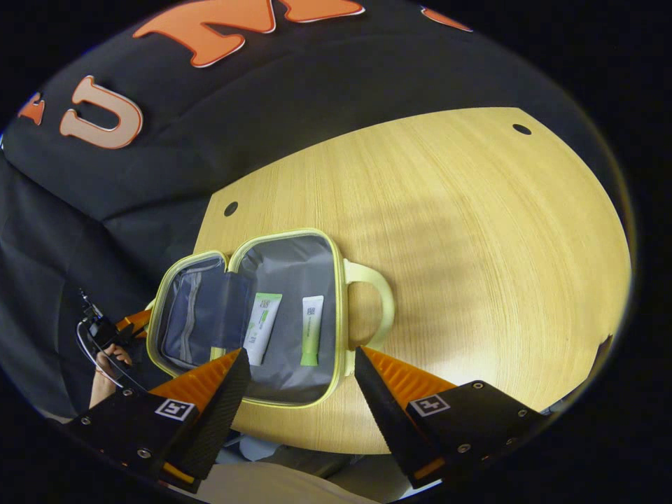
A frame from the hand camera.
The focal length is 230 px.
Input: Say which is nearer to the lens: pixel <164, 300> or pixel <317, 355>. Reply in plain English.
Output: I'd say pixel <317, 355>.
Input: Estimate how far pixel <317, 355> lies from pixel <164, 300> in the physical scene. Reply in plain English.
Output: roughly 14.4 inches
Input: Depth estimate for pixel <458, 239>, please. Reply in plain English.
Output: About 13.0 inches from the camera.
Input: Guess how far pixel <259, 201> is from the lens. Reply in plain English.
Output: Approximately 21.8 inches.
